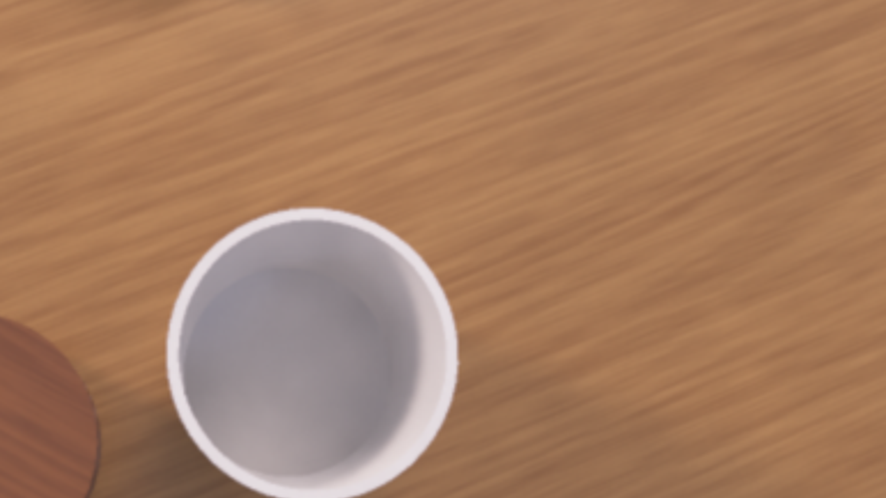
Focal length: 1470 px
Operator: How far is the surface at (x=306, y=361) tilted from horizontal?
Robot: 0°
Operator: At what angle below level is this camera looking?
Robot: 76°
